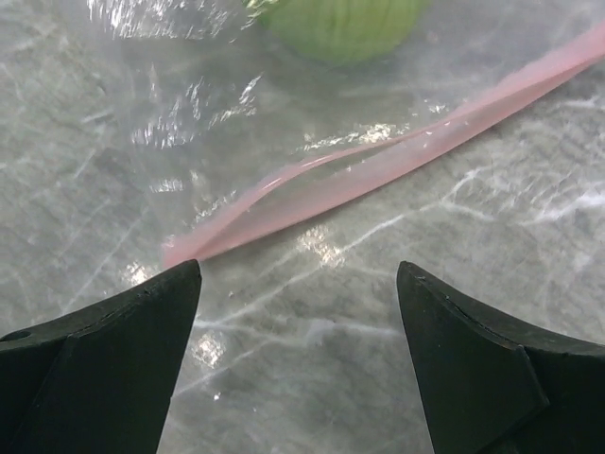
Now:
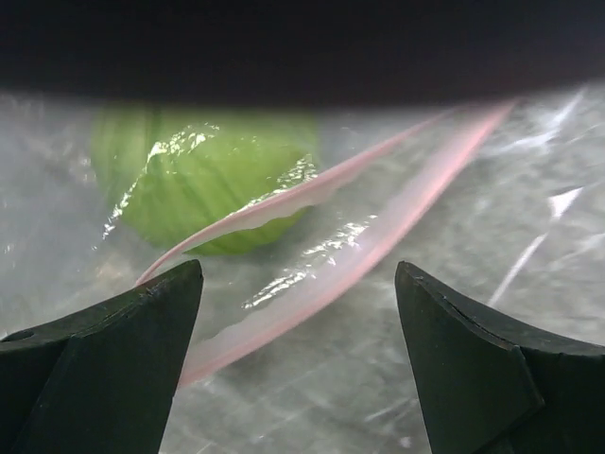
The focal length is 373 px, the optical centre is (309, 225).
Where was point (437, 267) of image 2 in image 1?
hidden
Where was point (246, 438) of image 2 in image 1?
out of view
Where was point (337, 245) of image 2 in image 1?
hidden
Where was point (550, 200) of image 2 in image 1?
out of view
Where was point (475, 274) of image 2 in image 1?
hidden
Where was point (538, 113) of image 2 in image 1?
out of view
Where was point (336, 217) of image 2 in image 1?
hidden
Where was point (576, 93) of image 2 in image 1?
out of view
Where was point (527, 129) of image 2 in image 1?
out of view
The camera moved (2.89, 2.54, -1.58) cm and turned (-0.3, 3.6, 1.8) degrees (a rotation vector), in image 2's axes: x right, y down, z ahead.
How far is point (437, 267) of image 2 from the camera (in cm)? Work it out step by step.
In image 1: hidden, so can't triangulate
Depth by eye: about 20.8 cm
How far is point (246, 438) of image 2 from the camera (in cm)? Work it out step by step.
In image 1: out of view, so can't triangulate
Depth by eye: about 18.9 cm
